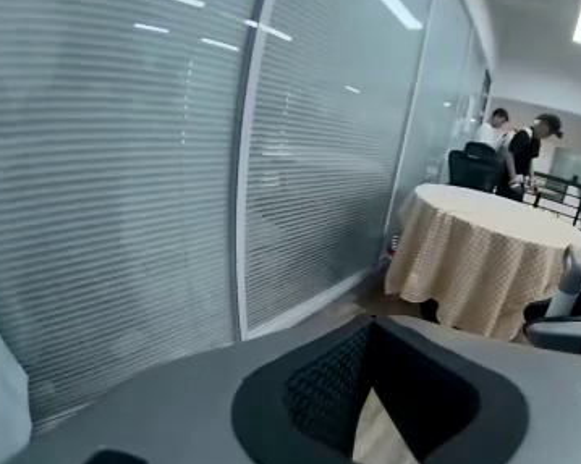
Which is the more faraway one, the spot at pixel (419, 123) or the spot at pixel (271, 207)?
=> the spot at pixel (419, 123)
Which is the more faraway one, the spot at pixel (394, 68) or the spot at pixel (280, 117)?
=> the spot at pixel (394, 68)
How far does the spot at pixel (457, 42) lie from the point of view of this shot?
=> roughly 4.3 feet
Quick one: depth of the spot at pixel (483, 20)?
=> roughly 4.8 feet
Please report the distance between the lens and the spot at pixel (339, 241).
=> roughly 4.4 feet
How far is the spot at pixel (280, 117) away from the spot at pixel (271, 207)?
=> roughly 1.1 feet
